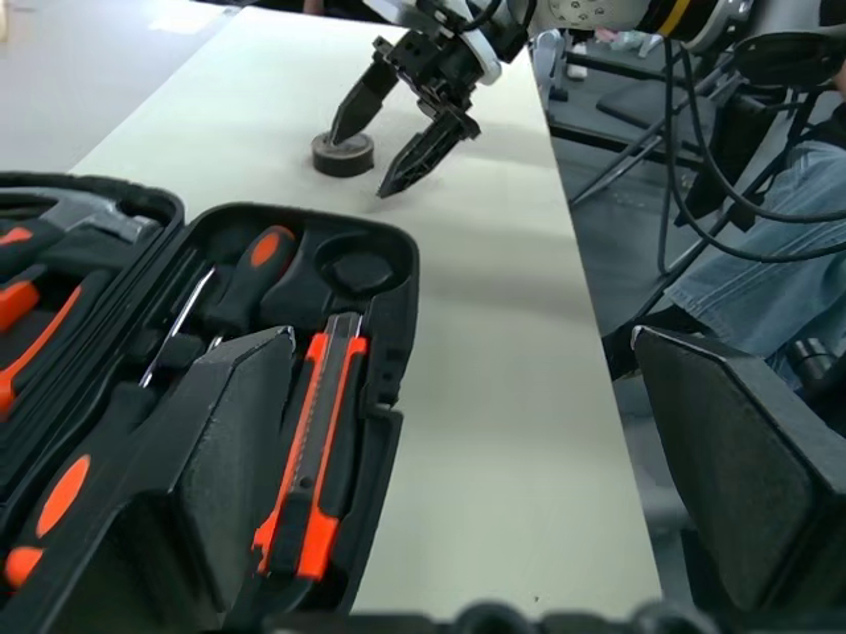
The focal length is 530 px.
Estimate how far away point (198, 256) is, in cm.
30.7
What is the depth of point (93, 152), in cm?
37.1
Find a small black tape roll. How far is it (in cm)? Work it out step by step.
Position in the image: (344, 152)
Endpoints: (312, 155), (373, 153)
Size in the image = √((373 − 312)² + (155 − 153)²) = 61 px
Physical size ≈ 4.7 cm
Depth = focal length × physical size ÷ size in the image = 530 × 4.7 ÷ 61 = 40.8 cm
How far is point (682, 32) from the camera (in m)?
0.341
